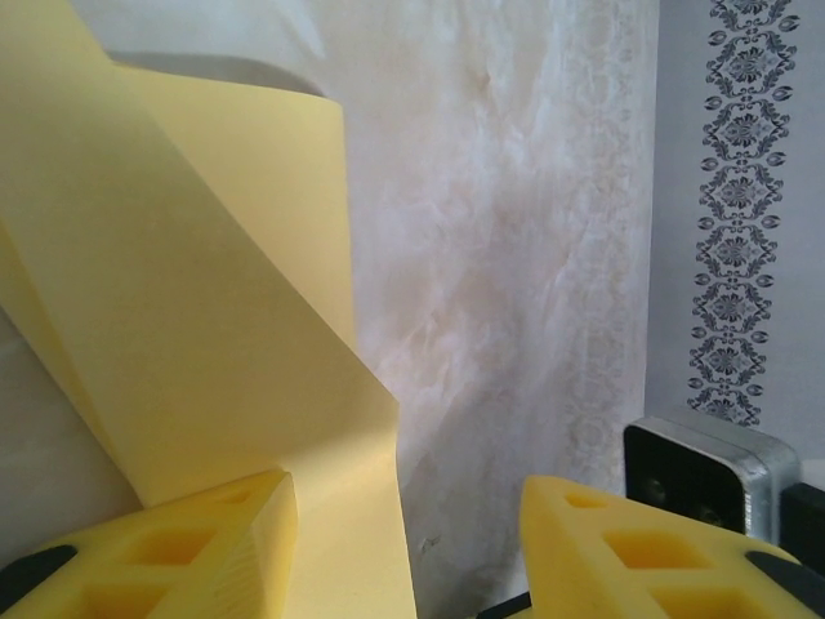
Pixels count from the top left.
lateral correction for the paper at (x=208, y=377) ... Left
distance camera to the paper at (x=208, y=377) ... 8.5 centimeters
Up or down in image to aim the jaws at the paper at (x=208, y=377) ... Up
